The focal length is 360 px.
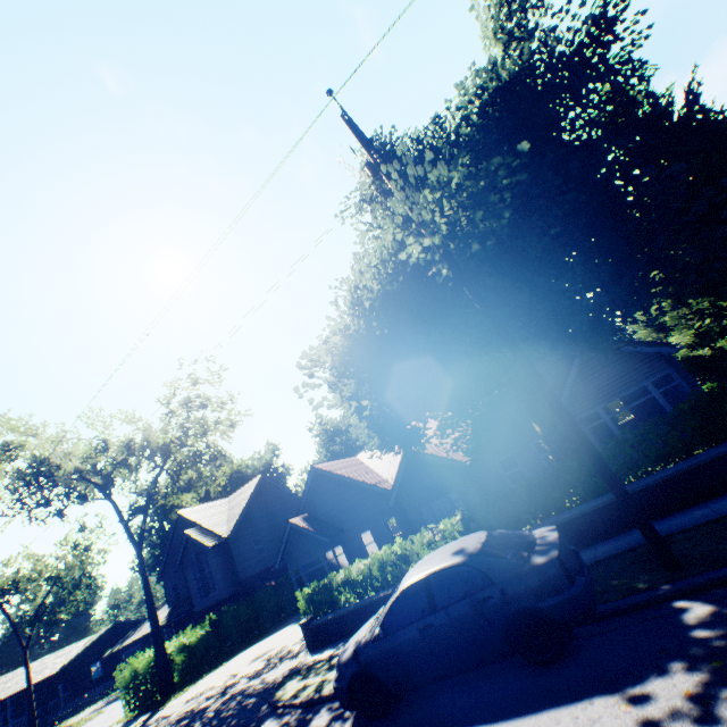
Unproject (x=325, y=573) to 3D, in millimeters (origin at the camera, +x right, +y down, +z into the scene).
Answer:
(-3146, 17324, 30047)

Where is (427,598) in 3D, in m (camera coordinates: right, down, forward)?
(1.05, 3.85, 5.97)

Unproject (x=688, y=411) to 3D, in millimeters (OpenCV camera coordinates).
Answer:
(7673, 1138, 8570)

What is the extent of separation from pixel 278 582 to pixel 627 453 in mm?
26787

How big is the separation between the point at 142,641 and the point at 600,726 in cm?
4410

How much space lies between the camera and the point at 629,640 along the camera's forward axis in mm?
4668

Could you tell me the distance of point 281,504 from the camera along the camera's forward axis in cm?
3519

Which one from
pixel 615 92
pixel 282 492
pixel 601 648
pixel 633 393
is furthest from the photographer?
pixel 282 492

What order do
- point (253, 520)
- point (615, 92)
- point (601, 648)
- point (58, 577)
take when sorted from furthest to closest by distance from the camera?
point (58, 577)
point (253, 520)
point (615, 92)
point (601, 648)

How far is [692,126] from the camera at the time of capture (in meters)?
9.77

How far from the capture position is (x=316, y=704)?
25.7 ft

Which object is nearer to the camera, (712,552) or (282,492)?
(712,552)

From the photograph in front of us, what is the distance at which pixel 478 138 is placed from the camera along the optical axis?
10.8m

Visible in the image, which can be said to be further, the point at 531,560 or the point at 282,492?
the point at 282,492

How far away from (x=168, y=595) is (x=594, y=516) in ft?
123

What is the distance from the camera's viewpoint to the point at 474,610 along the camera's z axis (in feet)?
18.0

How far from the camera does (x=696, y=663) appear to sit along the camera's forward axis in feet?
12.4

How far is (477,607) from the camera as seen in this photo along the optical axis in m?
5.48

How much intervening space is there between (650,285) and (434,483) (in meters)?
14.3

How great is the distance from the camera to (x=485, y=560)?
571cm

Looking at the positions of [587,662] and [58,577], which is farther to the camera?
[58,577]

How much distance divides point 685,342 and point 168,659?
29.5m

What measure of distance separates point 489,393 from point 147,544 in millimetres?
65679
